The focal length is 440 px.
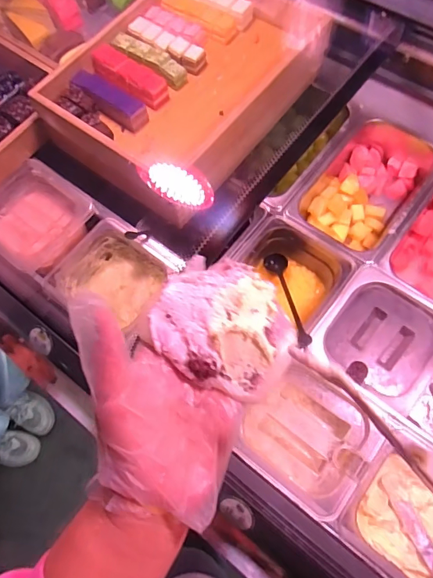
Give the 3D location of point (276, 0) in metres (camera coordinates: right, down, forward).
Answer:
(0.114, -0.549, 0.836)

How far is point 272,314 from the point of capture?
332 millimetres

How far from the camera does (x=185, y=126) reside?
0.70 meters

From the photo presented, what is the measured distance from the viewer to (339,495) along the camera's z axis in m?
0.56

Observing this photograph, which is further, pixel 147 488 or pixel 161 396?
pixel 161 396

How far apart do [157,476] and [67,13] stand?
914mm

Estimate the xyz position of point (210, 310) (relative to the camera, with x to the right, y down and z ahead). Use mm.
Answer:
(-5, 16, 321)

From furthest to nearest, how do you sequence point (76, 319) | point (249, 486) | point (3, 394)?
point (3, 394) > point (249, 486) > point (76, 319)

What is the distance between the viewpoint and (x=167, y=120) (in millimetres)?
708

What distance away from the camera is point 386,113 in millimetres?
772

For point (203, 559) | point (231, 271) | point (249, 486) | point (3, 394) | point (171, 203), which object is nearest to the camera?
point (231, 271)

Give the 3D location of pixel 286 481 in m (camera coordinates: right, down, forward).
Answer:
(0.087, 0.242, 0.564)

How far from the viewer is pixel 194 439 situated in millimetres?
289

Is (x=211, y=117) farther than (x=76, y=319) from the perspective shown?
Yes

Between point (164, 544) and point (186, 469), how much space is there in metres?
0.05

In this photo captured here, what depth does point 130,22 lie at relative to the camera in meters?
0.75

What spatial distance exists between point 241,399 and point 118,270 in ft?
1.55

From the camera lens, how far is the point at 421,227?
0.74 meters

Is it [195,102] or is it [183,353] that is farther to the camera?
[195,102]

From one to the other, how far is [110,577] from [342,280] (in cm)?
50.3

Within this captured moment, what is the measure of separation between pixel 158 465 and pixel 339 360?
40.6cm

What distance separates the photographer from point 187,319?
1.045 feet

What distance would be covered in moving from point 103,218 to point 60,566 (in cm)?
53.5
